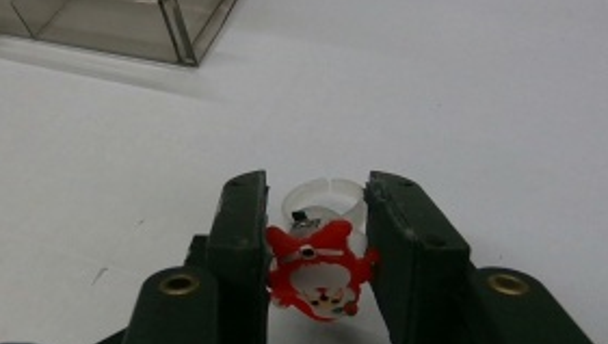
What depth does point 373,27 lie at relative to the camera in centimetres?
19.0

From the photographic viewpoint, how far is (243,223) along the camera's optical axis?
0.257 ft

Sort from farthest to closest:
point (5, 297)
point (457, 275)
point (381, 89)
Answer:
point (381, 89)
point (5, 297)
point (457, 275)

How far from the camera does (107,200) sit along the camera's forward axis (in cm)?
14.4

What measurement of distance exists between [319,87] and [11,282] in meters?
0.116

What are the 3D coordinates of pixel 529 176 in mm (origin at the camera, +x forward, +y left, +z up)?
(143, -67, -1)

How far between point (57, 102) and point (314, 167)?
0.335ft

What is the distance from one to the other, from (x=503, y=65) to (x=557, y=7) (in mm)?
44

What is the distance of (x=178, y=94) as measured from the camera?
6.77 inches

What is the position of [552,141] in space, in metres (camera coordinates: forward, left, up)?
(0.151, -0.078, 0.009)

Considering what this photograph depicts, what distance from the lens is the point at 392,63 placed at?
6.96 inches

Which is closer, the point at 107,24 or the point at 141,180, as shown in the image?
the point at 141,180

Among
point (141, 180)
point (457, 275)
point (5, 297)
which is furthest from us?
point (141, 180)

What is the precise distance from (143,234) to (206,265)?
0.072 m

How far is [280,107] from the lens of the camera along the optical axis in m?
0.165

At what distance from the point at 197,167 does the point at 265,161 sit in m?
0.022

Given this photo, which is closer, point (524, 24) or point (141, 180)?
point (141, 180)

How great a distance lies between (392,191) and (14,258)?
112 mm

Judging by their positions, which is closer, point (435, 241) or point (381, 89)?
point (435, 241)

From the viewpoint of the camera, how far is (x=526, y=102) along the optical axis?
16.2cm

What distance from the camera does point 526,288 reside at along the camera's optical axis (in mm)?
69

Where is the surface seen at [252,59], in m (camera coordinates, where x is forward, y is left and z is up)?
(0.182, 0.020, 0.043)

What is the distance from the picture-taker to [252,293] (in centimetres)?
7.2
